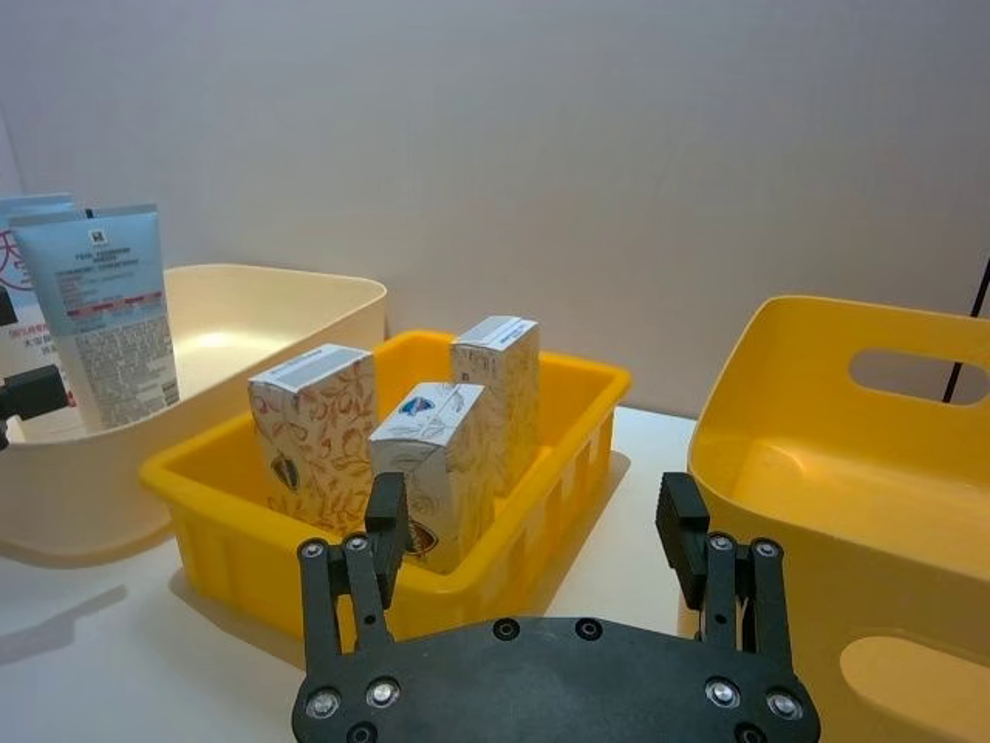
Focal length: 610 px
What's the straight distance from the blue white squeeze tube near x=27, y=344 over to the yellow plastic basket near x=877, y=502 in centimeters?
56.2
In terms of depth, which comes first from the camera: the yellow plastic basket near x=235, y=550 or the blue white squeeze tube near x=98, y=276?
yellow plastic basket
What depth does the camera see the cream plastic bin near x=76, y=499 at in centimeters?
30.7
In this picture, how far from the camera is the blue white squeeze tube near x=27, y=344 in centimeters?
38.3
